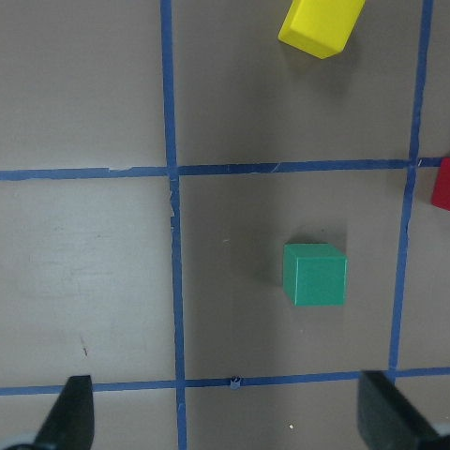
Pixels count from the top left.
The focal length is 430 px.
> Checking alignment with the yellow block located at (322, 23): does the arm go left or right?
right
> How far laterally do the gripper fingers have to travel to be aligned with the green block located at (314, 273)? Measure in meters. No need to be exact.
0.11 to the right
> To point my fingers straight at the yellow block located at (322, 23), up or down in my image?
up
